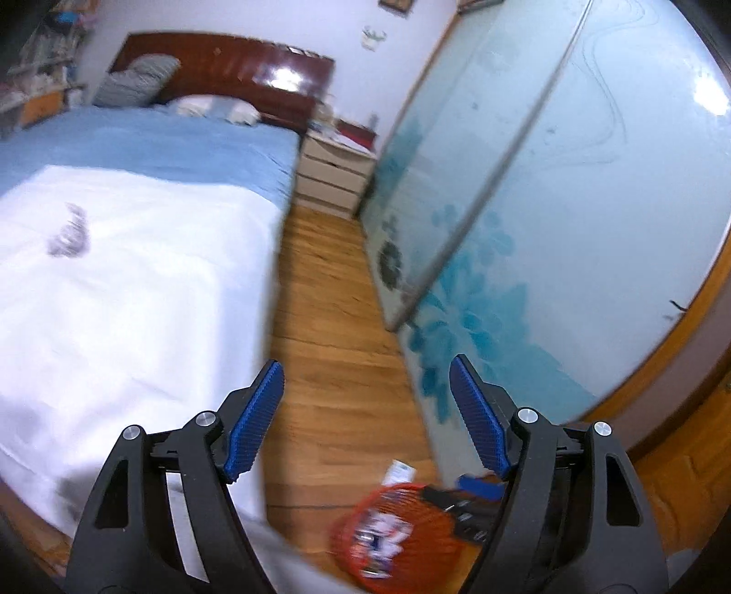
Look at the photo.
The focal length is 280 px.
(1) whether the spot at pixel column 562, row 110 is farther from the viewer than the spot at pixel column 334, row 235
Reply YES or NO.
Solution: NO
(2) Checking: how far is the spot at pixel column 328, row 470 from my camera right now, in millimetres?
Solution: 697
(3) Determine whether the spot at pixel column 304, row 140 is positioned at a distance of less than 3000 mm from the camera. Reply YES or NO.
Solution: YES
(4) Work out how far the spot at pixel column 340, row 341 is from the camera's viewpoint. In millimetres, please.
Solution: 1117
